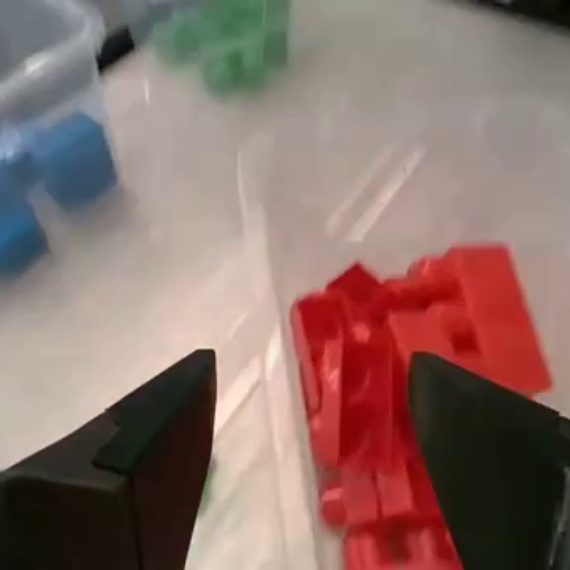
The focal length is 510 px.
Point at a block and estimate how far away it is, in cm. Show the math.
Location: (70, 151)
Endpoints: (41, 179), (108, 145)
Size in pixels = sqrt((108 - 41)^2 + (179 - 145)^2) = 75 px
Real size: about 6.3 cm
Distance from the camera = focal length * real size / size in pixels = 510 * 6.3 / 75 = 42.8 cm
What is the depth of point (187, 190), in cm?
47.0
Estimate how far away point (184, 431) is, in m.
0.079
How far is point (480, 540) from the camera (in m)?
0.078
